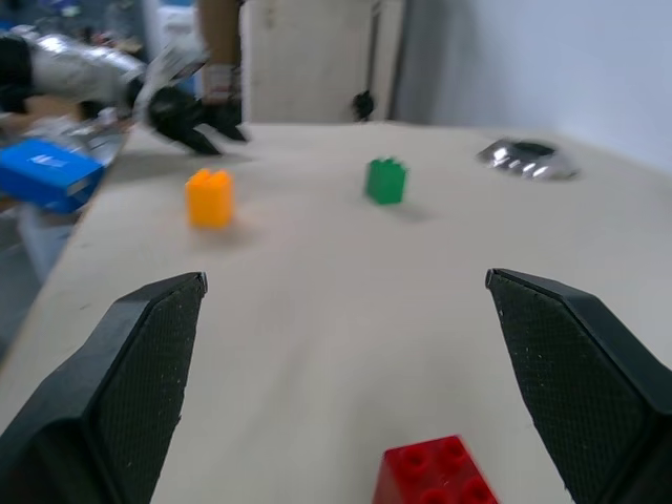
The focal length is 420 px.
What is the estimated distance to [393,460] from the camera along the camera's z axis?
141 millimetres

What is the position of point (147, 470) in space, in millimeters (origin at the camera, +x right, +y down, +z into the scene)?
(-31, 37, 70)

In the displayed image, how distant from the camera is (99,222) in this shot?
38.3 cm

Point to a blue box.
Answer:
(47, 171)

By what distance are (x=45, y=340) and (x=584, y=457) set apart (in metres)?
0.281

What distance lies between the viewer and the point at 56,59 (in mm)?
454

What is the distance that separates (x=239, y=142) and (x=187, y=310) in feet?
1.856

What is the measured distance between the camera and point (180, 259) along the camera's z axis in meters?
0.335

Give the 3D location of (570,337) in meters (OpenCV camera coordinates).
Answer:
(0.042, 0.015, 0.071)

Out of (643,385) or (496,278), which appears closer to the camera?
(643,385)

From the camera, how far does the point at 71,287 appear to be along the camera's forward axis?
11.69 inches

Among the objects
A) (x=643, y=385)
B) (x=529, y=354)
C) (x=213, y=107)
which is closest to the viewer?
(x=643, y=385)

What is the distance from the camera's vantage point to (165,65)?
48.9 centimetres

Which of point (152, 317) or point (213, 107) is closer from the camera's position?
point (152, 317)

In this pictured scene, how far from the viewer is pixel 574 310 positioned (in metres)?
0.072

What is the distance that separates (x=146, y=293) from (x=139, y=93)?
49.8cm

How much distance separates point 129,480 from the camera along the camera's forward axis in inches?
2.53

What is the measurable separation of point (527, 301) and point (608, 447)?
3.1cm
